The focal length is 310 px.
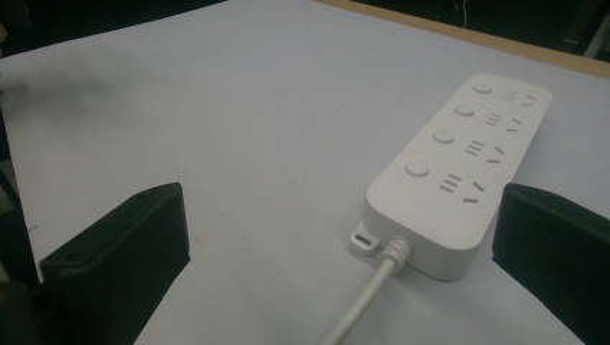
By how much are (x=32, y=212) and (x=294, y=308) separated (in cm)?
20.9

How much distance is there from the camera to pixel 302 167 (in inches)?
10.02

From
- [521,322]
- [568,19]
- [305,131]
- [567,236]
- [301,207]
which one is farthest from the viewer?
[568,19]

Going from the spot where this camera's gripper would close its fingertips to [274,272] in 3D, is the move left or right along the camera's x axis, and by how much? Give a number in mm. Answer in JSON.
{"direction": "left", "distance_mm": 27}

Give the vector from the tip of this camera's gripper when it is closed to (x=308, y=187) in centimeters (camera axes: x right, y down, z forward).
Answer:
(-0.6, 0.5, 12.5)

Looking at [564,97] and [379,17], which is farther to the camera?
[379,17]

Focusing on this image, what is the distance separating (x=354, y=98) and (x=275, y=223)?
0.18 meters

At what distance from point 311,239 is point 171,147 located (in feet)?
0.53

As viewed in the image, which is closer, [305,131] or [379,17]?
[305,131]

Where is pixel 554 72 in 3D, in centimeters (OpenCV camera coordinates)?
(28.4, -11.3, 35.2)

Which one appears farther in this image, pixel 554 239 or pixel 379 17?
pixel 379 17

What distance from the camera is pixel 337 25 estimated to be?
497 mm

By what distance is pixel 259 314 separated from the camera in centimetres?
16.9

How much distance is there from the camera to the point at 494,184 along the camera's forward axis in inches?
7.35

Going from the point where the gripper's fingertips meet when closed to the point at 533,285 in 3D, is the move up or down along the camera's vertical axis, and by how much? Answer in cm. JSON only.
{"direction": "down", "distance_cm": 2.1}

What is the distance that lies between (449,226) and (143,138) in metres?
0.27

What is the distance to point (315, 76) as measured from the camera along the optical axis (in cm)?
37.1

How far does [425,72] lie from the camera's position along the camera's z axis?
36.3cm

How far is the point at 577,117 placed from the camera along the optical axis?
287 mm

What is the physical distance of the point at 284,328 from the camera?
0.16 m

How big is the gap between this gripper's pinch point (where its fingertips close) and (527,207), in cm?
5.8

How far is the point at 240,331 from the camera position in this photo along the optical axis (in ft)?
0.53

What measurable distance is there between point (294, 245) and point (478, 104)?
0.613ft

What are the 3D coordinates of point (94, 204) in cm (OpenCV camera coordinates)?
(-15.7, 2.4, 23.2)

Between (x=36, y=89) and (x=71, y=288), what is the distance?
1.458ft

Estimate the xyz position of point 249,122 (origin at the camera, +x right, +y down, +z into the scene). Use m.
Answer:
(-0.054, -0.048, 0.306)

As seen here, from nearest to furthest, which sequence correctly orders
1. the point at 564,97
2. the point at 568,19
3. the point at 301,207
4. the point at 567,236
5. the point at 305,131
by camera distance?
the point at 567,236 → the point at 301,207 → the point at 305,131 → the point at 564,97 → the point at 568,19
